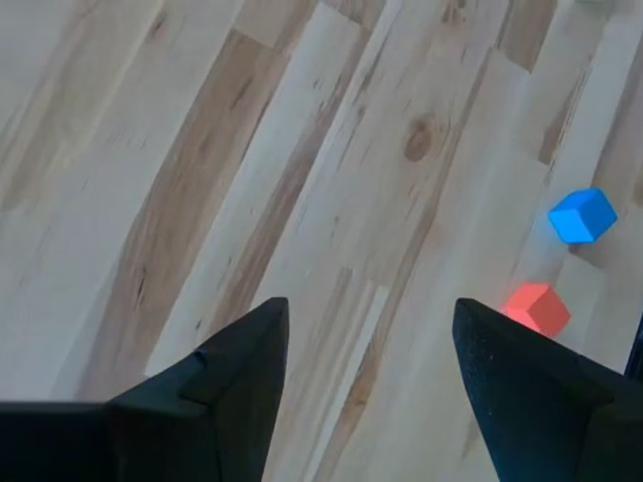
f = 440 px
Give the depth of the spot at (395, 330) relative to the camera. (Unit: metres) about 0.309 metres
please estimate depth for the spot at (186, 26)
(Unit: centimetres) about 28.5 centimetres
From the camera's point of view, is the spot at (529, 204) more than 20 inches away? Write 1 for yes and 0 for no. 0
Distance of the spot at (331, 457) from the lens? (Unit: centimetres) about 29.4 centimetres
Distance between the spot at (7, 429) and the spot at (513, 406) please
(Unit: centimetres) about 7.4 centimetres
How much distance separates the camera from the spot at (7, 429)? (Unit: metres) about 0.036 metres
